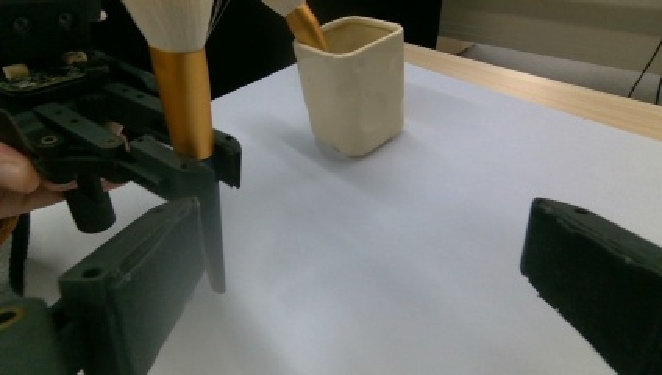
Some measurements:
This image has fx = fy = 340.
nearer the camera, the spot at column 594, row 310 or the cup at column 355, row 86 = spot at column 594, row 310
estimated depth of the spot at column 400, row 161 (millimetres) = 329
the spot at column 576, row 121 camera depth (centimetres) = 33
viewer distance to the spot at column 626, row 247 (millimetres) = 65
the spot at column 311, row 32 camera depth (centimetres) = 30
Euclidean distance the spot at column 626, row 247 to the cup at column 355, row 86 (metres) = 0.24
